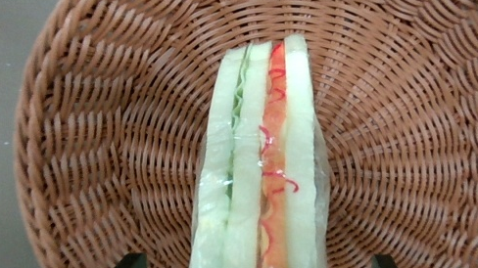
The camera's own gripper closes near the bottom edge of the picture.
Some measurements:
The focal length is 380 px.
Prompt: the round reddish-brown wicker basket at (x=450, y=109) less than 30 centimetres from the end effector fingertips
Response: yep

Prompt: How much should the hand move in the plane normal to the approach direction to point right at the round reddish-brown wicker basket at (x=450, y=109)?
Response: 10.7 centimetres to the right, then 5.9 centimetres up

